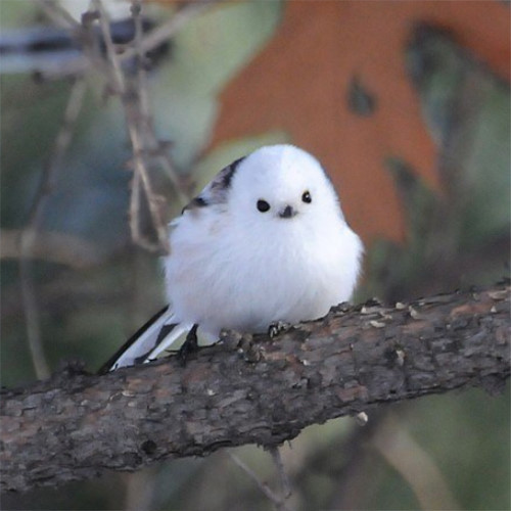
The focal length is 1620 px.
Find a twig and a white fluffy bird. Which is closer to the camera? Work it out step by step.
Twig: at (36, 223), depth: about 56.4 cm
White fluffy bird: at (252, 253), depth: about 50.0 cm
Compare the depths: 50.0 < 56.4
Answer: white fluffy bird
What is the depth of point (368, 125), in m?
0.54
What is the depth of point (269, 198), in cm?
50.1
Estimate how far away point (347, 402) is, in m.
0.47
